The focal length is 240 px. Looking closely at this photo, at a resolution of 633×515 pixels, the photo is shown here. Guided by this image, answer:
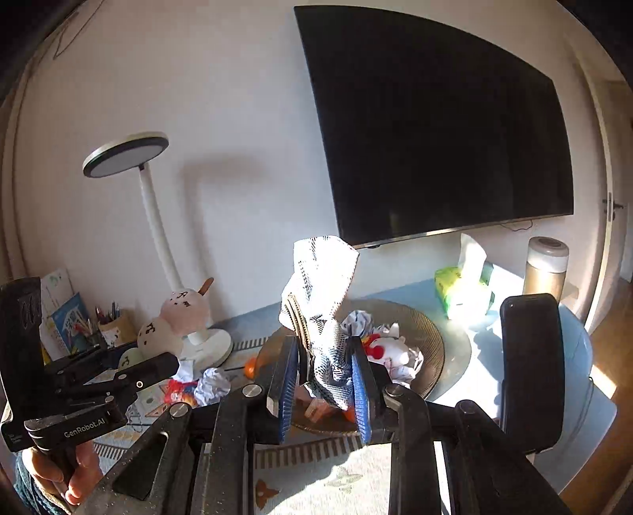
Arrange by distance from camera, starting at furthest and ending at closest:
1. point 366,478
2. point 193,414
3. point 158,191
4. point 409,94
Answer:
point 158,191 > point 409,94 > point 366,478 > point 193,414

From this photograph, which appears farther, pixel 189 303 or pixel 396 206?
pixel 396 206

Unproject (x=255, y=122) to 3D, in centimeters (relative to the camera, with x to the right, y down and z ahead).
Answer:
(-13.5, -33.4, 42.4)

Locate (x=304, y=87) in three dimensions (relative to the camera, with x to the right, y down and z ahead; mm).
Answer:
(-33, -421, 407)

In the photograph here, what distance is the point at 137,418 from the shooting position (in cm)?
30.9

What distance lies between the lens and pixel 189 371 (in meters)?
0.369

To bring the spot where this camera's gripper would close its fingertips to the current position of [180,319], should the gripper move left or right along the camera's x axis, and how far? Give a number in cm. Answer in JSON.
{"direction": "left", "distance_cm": 11.3}

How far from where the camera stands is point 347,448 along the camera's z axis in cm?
25.4

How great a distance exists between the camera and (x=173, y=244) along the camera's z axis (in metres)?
0.489

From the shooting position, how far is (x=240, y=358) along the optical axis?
460mm

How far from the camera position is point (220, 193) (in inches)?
18.49

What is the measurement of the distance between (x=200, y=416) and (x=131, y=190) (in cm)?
59.6

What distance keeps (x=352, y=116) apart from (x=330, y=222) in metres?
0.238

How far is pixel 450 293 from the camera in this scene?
0.447m

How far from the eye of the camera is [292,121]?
436 millimetres

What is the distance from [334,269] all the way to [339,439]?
0.844ft

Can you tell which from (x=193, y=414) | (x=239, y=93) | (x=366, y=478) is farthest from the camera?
(x=239, y=93)

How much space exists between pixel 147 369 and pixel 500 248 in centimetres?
85.4

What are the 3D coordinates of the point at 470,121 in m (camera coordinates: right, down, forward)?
(0.339, -0.360, 0.382)

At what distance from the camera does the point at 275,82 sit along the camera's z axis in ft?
1.291

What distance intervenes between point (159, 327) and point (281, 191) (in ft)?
1.316

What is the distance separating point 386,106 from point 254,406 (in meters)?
0.491

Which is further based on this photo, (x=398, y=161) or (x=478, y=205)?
(x=478, y=205)

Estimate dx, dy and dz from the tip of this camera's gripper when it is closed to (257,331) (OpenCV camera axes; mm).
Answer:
(-143, 80, 411)

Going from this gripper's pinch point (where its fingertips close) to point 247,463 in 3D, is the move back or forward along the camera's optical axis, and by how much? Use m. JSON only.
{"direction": "back", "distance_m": 0.080}

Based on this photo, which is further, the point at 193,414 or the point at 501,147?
the point at 501,147

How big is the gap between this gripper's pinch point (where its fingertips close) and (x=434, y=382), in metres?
0.185
